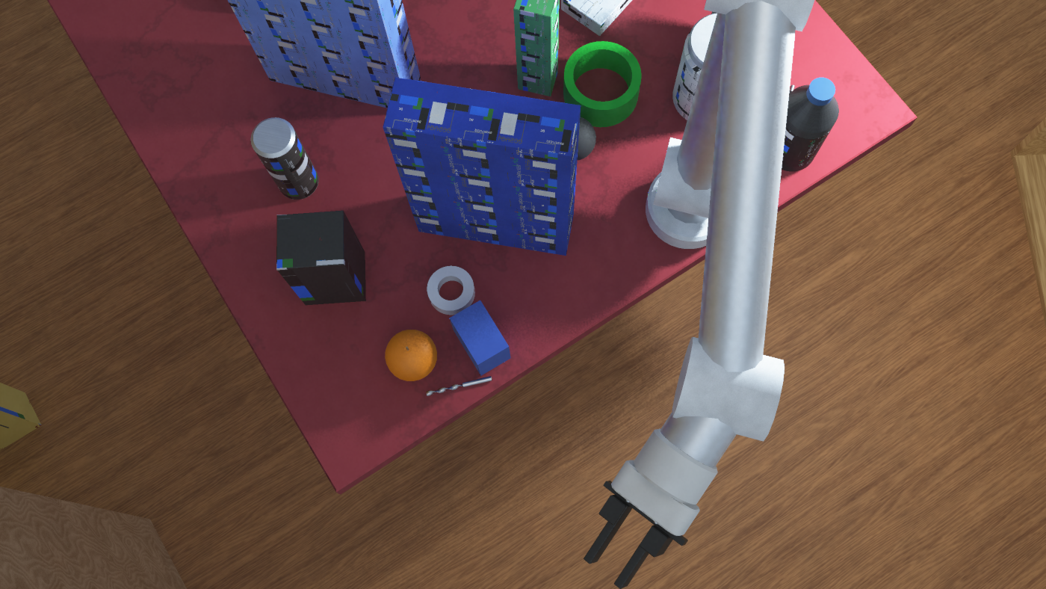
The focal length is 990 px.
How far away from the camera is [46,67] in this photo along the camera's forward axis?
7.983ft

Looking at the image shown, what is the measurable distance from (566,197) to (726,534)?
1213 millimetres

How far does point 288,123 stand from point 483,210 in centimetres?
25.4

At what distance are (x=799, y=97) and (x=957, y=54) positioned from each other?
1.446m

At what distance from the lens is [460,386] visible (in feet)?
3.968

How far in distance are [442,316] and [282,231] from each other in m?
0.229

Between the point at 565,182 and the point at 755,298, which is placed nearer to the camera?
the point at 755,298

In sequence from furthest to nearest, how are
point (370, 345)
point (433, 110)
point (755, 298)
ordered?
1. point (370, 345)
2. point (433, 110)
3. point (755, 298)

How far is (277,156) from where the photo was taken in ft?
3.829

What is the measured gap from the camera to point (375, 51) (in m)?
1.189

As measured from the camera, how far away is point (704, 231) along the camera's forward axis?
4.030ft

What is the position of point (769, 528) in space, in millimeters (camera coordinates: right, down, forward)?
(513, 485, 2066)

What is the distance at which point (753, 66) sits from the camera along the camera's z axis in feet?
2.842

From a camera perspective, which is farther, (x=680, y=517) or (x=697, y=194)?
(x=697, y=194)

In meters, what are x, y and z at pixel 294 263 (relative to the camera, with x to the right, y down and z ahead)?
(-0.257, -0.035, 1.115)

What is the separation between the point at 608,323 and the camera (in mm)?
2206

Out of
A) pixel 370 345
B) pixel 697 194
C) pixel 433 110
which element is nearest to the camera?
pixel 433 110

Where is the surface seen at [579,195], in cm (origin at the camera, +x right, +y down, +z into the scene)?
(7.3, -12.8, 128.4)

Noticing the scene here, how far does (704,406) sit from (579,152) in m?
0.446

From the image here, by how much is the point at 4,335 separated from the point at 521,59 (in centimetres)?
156.6

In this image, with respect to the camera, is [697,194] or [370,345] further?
[370,345]

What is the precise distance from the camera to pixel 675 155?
114.9 centimetres

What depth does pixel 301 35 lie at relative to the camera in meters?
1.199
